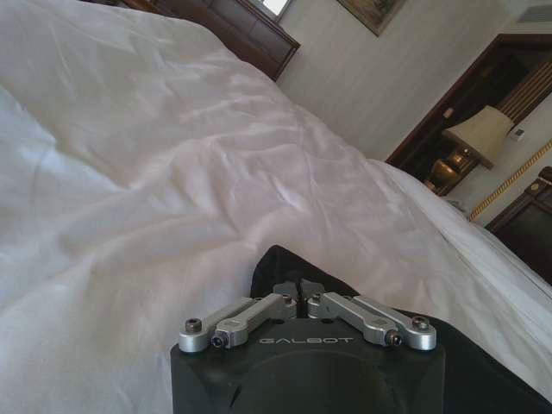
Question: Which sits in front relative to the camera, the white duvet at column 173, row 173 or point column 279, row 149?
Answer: white duvet at column 173, row 173

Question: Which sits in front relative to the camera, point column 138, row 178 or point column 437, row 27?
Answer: point column 138, row 178

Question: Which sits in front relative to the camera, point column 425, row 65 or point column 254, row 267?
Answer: point column 254, row 267

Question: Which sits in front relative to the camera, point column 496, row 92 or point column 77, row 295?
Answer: point column 77, row 295

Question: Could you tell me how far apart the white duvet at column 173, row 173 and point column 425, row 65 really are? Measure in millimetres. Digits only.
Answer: 3720

